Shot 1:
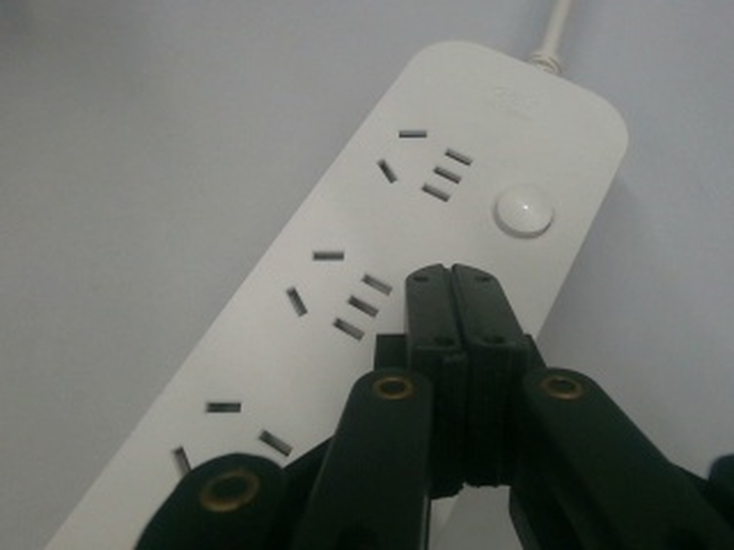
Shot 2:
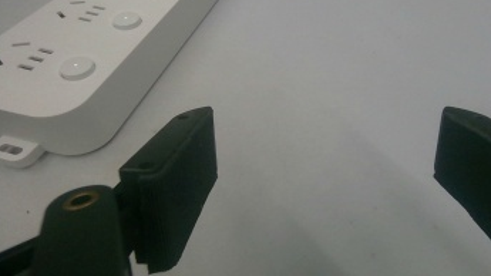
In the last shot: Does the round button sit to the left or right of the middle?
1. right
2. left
2.
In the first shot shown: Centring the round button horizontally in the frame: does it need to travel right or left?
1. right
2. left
2.
